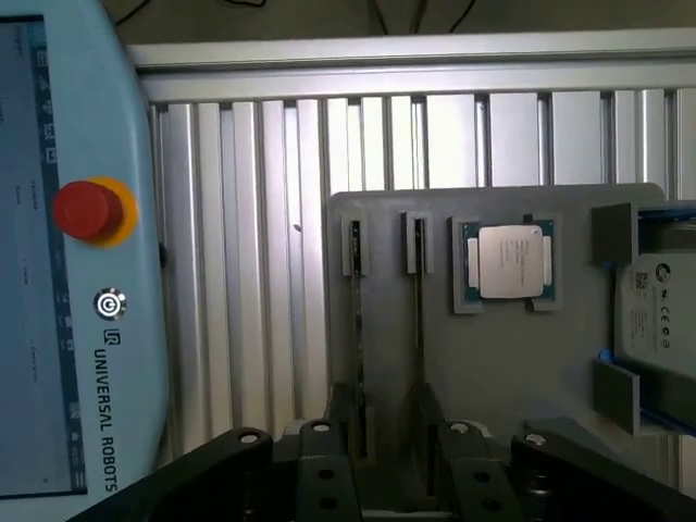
front-most of the processor chip seen at column 508, row 261, the round red button seen at column 87, row 210: the round red button
the thin ram stick seen at column 356, row 315 camera depth: 26.2 centimeters
the ribbed aluminium table seen at column 250, row 272 camera range: 27.0 centimeters
the tray seen at column 489, row 371 vs pixel column 628, row 262 nearer: pixel column 628, row 262
the pale blue teach pendant seen at column 120, row 129 depth from viewpoint: 22.6 centimeters
camera range to pixel column 198, row 399: 27.1 centimeters
pixel column 338, row 294 observed depth: 26.6 centimeters
sensor-to-pixel column 425, row 255 distance: 23.8 centimeters
